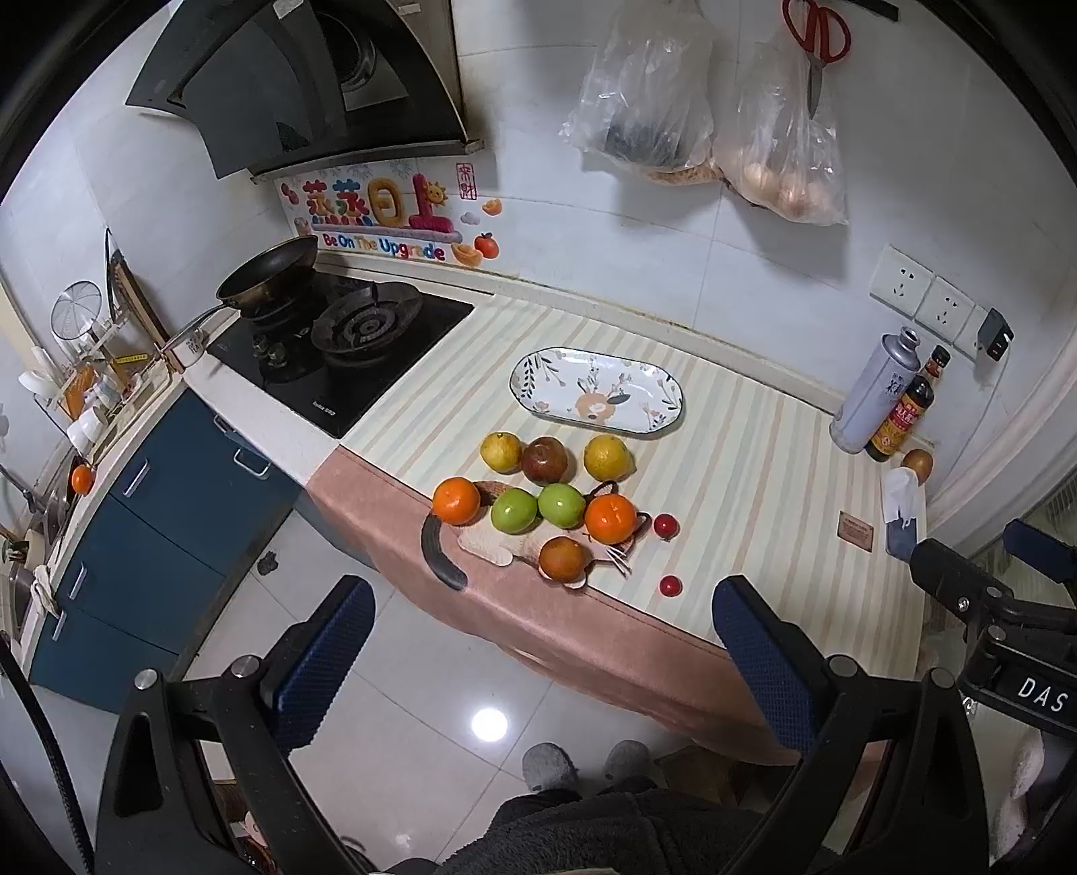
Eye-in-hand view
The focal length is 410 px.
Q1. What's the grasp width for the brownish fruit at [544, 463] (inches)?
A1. 2.5

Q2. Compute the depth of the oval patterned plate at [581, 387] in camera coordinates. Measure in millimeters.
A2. 674

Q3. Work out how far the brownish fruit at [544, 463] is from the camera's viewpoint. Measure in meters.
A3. 0.541

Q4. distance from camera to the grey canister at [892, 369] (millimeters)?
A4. 436

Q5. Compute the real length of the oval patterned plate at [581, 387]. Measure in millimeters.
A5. 282

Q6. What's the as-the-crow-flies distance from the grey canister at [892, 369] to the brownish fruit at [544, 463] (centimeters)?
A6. 54.2

